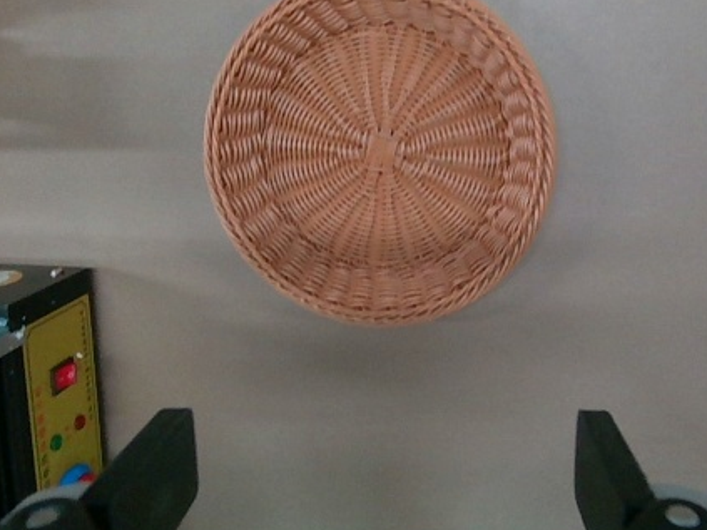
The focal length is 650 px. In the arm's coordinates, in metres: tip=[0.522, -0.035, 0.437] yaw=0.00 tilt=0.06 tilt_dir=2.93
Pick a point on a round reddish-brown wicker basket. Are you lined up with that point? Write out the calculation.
Round reddish-brown wicker basket: pixel (380, 124)
Going straight down, the gripper lands at: (450, 198)
Offset right in the picture ≈ -0.062 m
Offset up in the picture ≈ 0.066 m
Picture right, in the arm's axes = (cos(yaw), sin(yaw)) = (cos(0.00), sin(0.00)) = (1.000, 0.000)
Picture up, in the arm's axes = (-sin(yaw), cos(yaw)) = (0.000, 1.000)
Move = offset right · picture right + offset up · picture up = -0.062 · (1.000, 0.000) + 0.066 · (0.000, 1.000) = (-0.062, 0.066) m
New position = tip + move = (0.522, -0.035) + (-0.062, 0.066) = (0.460, 0.031) m
Distance to move = √((-0.062)² + 0.066²) = 0.091 m
Lined up (within 0.02 m)? 0.091 ≥ 0.02, so no
